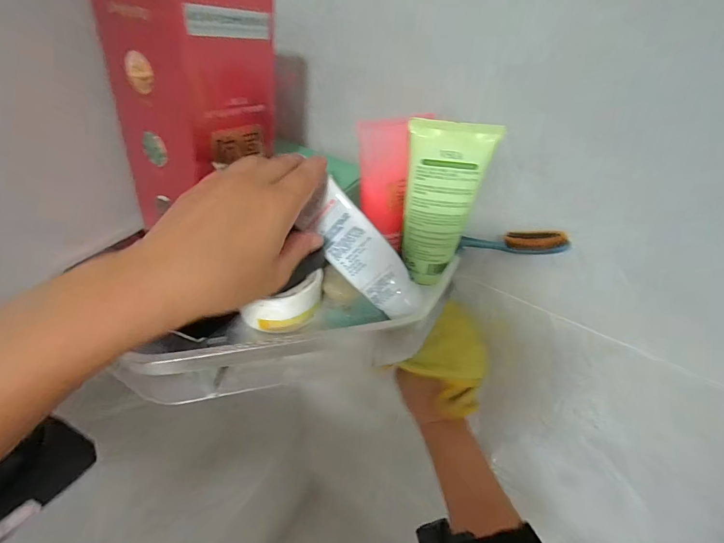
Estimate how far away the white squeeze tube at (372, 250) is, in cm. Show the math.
Opposite edges: (323, 200), (418, 309)
Real span ≈ 11.4 cm
Span in pixels = √((418 − 323)² + (309 − 200)²) = 145 px
Focal length ≈ 360 px
Distance from the camera = focal length × real span ÷ span in pixels = 360 × 11.4 ÷ 145 = 28.3 cm
